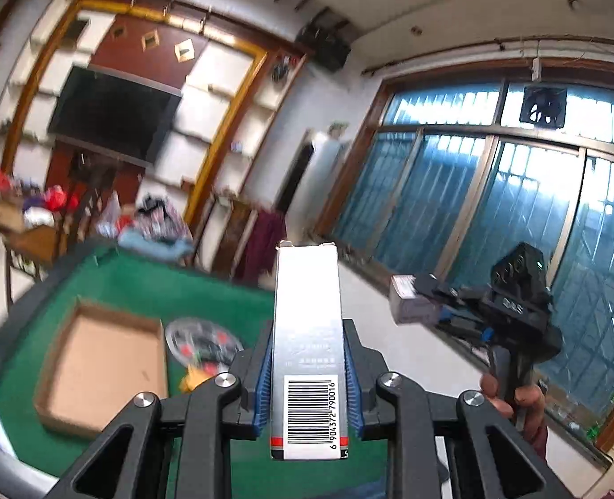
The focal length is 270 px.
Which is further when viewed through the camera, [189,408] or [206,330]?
[206,330]

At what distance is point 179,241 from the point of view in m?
2.05

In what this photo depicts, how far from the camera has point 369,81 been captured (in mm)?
2502

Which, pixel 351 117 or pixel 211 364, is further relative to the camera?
pixel 351 117

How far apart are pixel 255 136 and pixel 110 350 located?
2.30 m

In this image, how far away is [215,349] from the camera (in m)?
0.56

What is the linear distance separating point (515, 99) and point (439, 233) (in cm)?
109.0

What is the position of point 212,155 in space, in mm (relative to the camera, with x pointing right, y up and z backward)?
(-828, 834, -2216)

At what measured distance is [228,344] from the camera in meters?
0.61

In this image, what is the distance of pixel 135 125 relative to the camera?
1810 millimetres

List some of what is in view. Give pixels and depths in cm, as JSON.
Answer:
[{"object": "open brown cardboard tray", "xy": [99, 362], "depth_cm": 34.1}, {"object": "TV wall", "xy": [113, 112], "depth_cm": 167.7}, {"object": "green table", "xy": [139, 290], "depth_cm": 62.6}, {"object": "barcode", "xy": [311, 412], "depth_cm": 8.6}]

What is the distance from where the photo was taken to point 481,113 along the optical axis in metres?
1.42

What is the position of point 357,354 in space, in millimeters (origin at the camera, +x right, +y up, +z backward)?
(18, -38, -93)

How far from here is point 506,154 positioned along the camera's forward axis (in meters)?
1.23

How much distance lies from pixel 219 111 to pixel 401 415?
260.7 centimetres

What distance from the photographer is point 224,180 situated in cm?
237.4

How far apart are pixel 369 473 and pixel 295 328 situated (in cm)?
47.2
